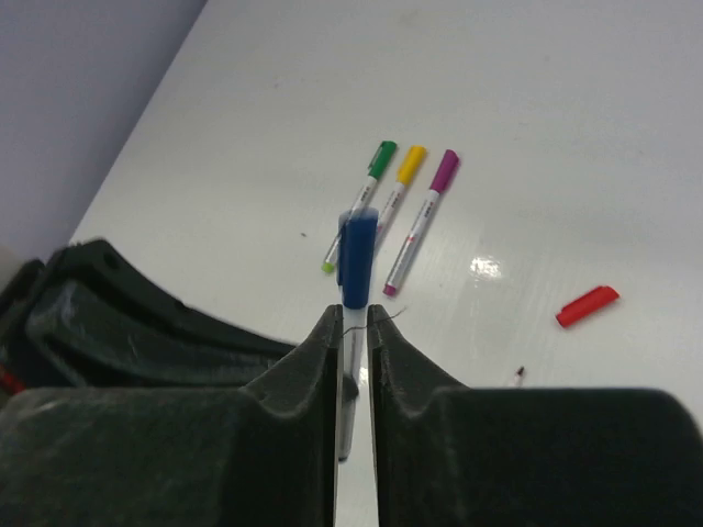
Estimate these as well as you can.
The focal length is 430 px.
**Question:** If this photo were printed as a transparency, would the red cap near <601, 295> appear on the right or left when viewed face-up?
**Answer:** right

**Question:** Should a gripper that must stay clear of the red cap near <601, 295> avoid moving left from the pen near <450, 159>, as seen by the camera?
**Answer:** no

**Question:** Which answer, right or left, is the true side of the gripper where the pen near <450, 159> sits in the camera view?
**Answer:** right

